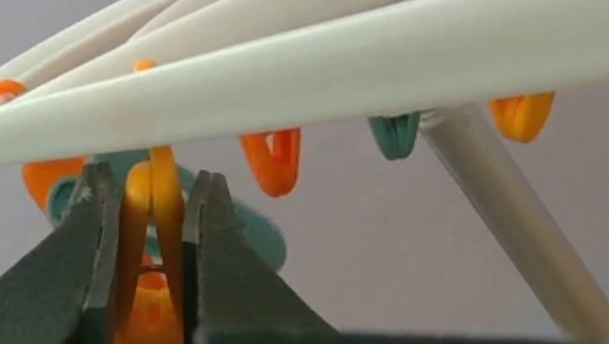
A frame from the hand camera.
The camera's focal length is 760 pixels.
What's the range from the camera to the point at column 419, row 261 in m? Just the number.
0.672
Out of the point at column 105, row 306 and the point at column 345, row 219, which is closer in?
point at column 105, row 306
At what distance from the camera does the point at column 270, row 307 appear in m? Just the number.
0.083
Is the point at column 248, row 198 out past 0.87 m from the camera?
No
